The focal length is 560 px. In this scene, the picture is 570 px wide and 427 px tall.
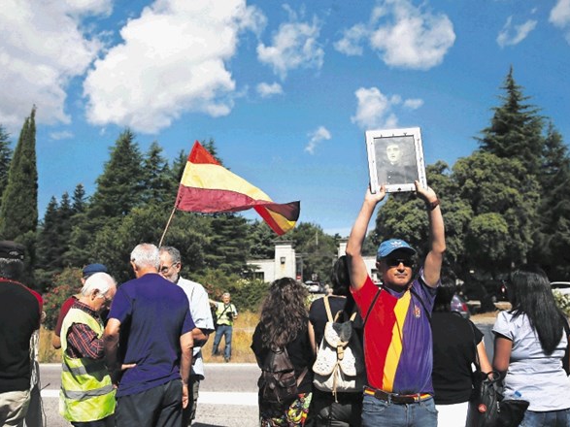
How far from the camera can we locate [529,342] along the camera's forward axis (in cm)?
382

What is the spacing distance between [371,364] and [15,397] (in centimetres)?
261

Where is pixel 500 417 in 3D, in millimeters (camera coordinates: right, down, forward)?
(1399, 1328, 3653)

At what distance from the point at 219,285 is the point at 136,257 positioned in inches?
1058

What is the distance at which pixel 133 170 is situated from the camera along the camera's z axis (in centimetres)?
4960

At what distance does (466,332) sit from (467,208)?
29269mm

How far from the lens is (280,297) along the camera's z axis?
4.59 metres

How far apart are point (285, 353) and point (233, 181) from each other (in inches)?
197

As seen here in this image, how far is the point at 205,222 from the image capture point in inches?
1604

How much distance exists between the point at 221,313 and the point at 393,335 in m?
11.2

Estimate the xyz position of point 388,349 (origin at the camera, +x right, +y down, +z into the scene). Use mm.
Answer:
(596, 784, 3214)

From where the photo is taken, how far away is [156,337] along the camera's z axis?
3839 millimetres

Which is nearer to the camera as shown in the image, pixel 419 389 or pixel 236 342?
pixel 419 389

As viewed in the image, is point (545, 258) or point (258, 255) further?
point (258, 255)

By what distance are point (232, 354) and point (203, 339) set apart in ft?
34.0

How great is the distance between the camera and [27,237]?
43.0 m

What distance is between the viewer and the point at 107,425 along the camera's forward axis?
435 cm

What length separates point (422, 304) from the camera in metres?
3.35

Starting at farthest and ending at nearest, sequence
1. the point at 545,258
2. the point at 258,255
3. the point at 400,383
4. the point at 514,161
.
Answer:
the point at 258,255 → the point at 545,258 → the point at 514,161 → the point at 400,383

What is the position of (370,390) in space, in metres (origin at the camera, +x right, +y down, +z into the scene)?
(0.50, 1.04, 3.29)

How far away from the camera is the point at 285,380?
439 centimetres

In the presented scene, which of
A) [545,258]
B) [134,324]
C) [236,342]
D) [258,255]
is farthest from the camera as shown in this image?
[258,255]
